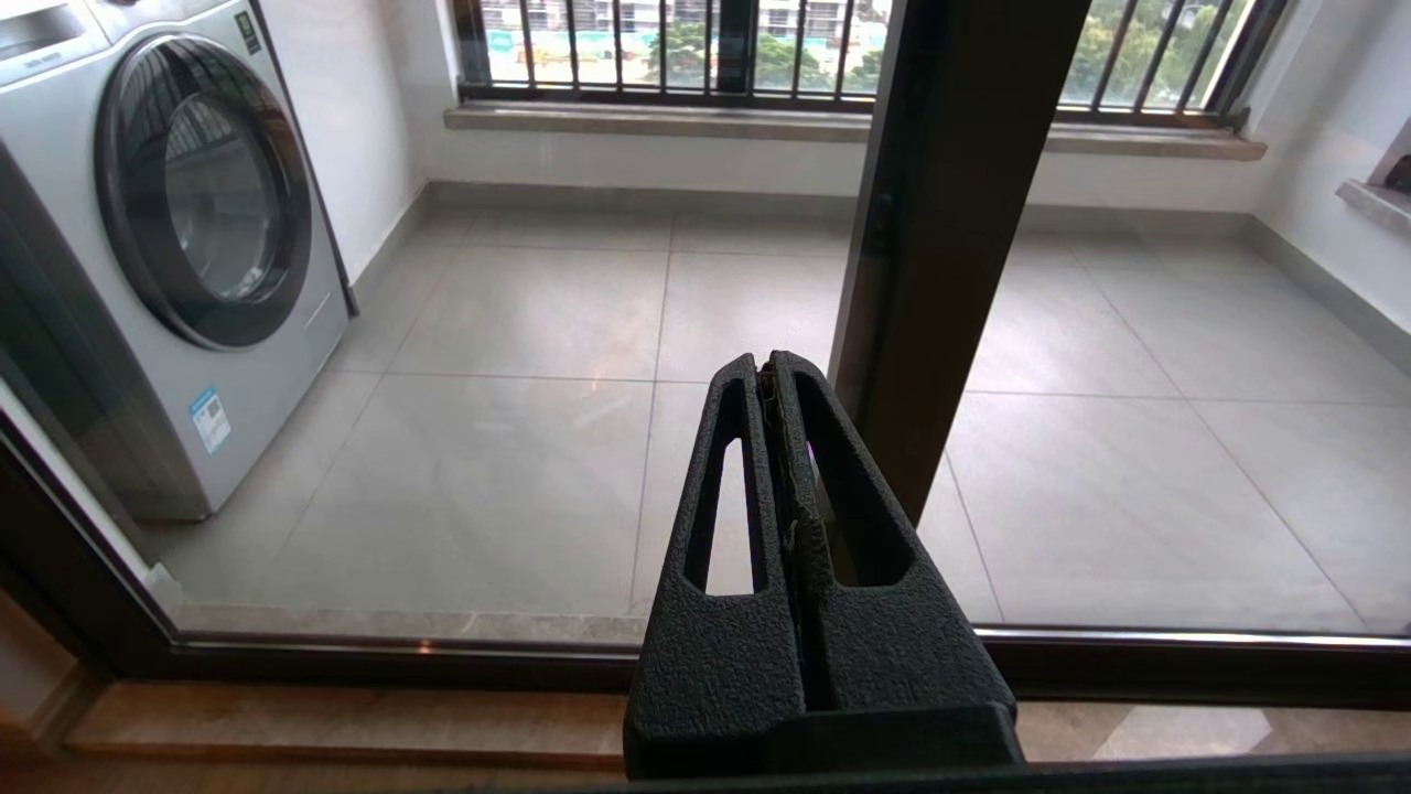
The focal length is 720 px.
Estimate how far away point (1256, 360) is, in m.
1.71
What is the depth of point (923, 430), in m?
0.69
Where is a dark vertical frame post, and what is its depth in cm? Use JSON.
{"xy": [952, 161], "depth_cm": 51.5}
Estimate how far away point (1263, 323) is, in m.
1.83
